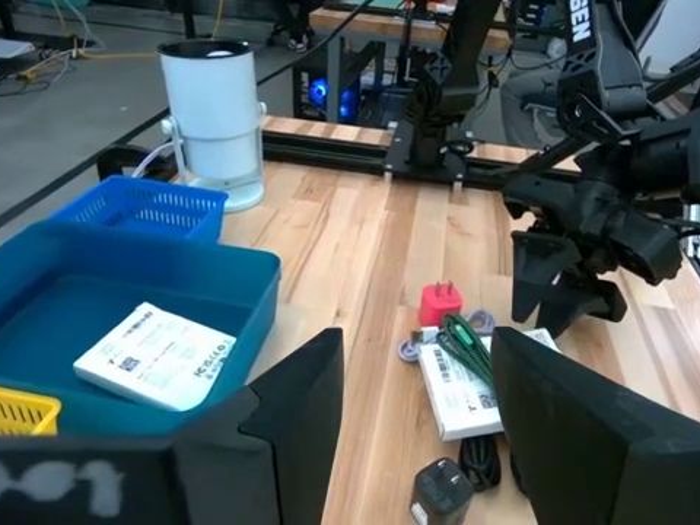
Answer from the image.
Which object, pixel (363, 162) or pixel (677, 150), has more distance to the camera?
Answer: pixel (363, 162)
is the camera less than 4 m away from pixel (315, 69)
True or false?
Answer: true
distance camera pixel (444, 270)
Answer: around 0.552 m
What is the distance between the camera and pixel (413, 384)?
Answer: around 0.416 m
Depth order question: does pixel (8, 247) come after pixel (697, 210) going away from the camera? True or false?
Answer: false
